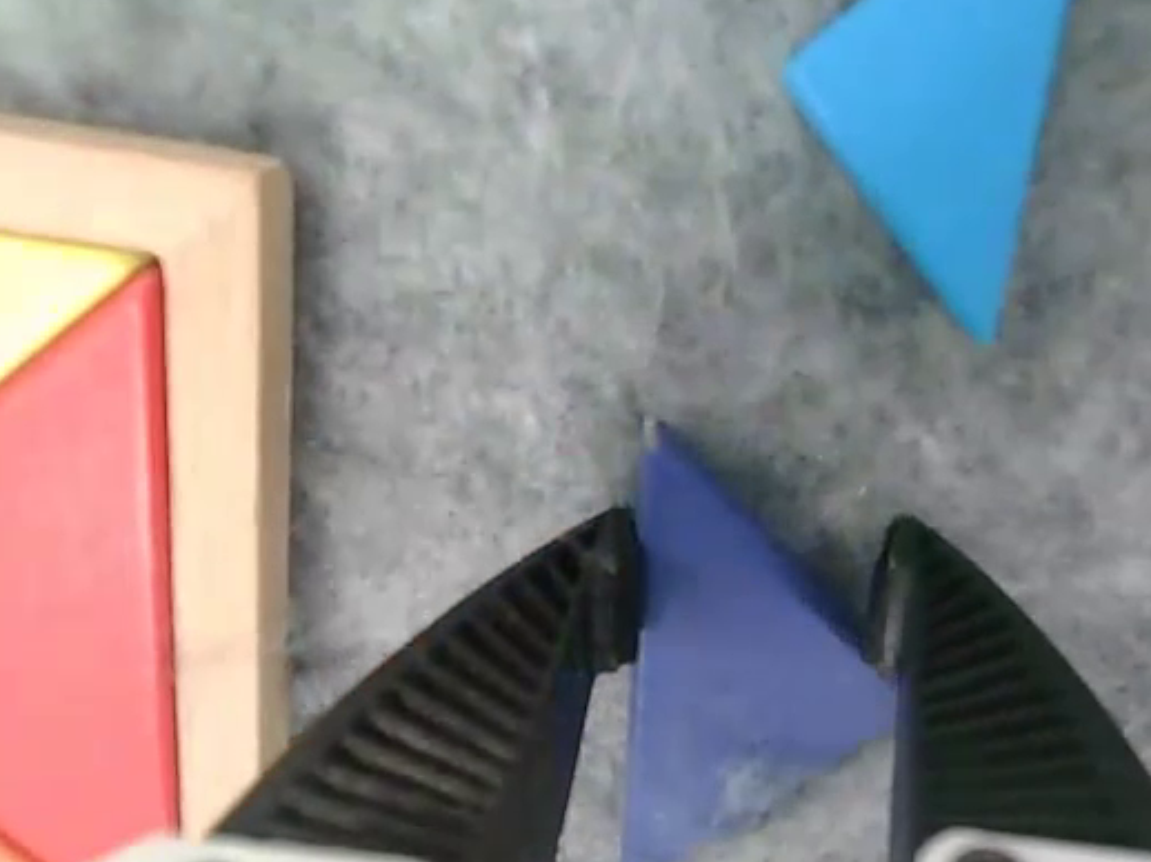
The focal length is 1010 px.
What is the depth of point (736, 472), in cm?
11.7
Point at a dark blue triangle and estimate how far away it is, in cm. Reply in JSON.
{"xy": [732, 685], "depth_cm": 11.8}
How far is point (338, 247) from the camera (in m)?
0.108
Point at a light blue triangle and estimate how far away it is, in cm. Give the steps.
Pixel: (954, 98)
Edge pixels: (804, 42), (1047, 97)
Apparent size = √((1047 - 804)² + (97 - 42)²) = 249 px
Physical size ≈ 2.3 cm
Distance from the camera = focal length · physical size / apparent size = 1010 · 2.3 / 249 = 9.3 cm
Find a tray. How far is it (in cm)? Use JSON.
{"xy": [227, 476], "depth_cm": 10.9}
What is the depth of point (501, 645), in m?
0.099
